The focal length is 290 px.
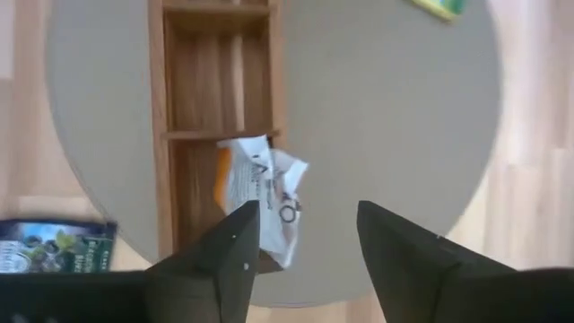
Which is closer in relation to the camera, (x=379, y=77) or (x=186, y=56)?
(x=186, y=56)

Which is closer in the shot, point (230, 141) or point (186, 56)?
point (230, 141)

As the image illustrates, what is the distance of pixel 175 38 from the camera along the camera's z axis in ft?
0.666

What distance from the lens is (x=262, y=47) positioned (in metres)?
0.210

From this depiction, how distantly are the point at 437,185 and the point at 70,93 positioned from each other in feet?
1.008

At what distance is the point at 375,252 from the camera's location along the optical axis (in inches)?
3.59

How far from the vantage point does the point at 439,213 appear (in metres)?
0.271

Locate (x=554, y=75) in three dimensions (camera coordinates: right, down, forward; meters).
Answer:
(0.275, -0.089, 0.295)

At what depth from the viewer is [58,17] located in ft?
0.658

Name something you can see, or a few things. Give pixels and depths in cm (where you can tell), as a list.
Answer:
- wooden tray [194, 99]: 21.3 cm
- white-and-orange tea bag [256, 194]

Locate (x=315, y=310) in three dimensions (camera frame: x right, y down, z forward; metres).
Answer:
(0.026, 0.126, 0.249)

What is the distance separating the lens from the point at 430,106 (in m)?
0.264

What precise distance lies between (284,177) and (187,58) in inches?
4.73

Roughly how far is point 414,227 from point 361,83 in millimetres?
190

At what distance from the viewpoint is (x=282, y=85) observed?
0.186 metres

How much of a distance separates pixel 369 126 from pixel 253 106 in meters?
0.103

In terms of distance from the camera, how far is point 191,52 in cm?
21.2

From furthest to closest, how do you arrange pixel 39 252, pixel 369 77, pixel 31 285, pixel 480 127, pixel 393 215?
pixel 480 127, pixel 369 77, pixel 39 252, pixel 393 215, pixel 31 285
